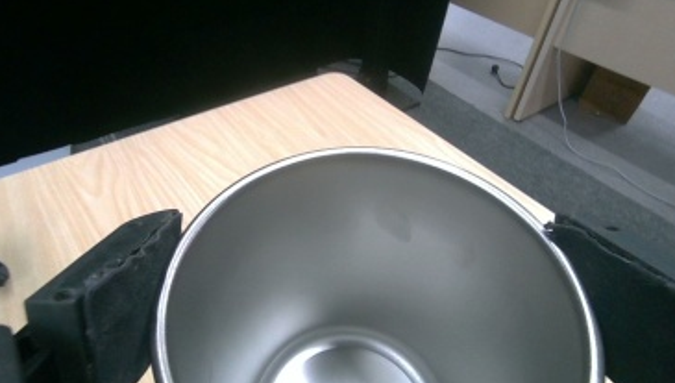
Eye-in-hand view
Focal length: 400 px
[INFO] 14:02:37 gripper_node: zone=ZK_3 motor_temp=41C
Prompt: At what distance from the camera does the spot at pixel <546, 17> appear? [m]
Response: That's 1.438 m.

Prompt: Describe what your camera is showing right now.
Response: A shiny, empty metal bowl or cup sits between two black gripper fingers above a light wooden table, with a dark screen-like panel behind it and a grey floor with cables to the right.

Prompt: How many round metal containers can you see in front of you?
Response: There is one round metal container.

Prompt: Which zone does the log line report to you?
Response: Zone ZK_3

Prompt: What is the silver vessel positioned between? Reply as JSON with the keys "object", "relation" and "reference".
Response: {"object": "silver vessel", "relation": "between", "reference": "two black gripper fingers"}

